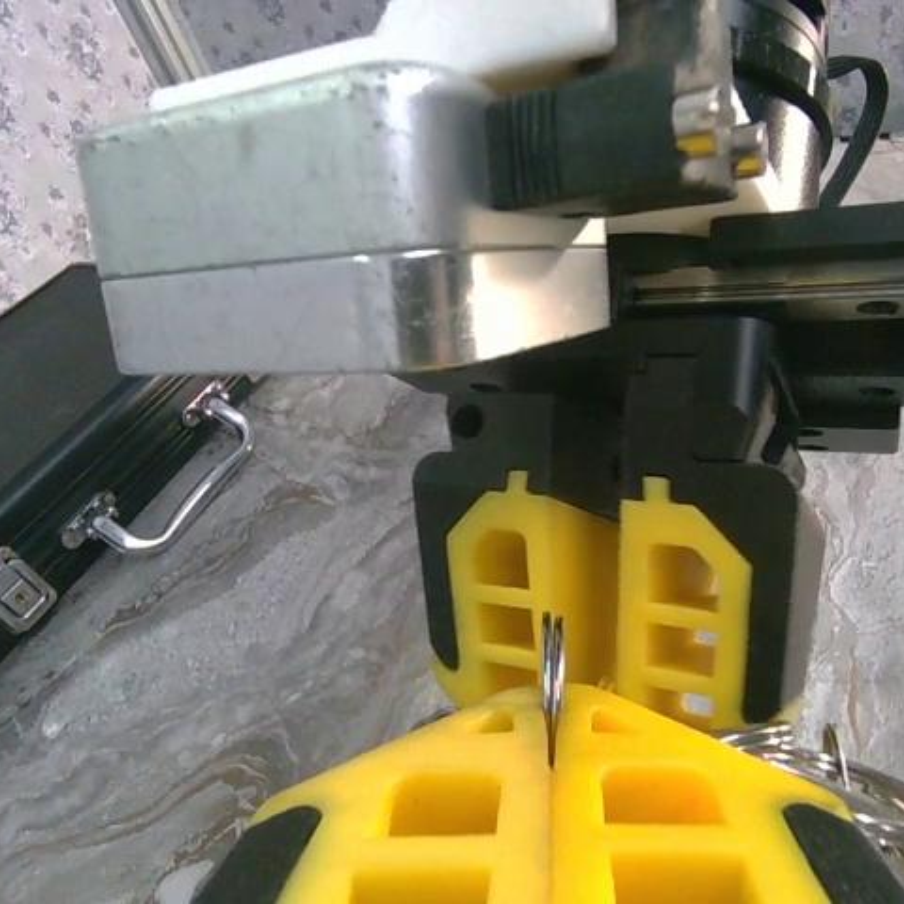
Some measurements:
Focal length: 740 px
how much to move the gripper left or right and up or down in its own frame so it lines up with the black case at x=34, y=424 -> Left: 11.0in; down: 3.4in
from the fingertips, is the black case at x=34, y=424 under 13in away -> No
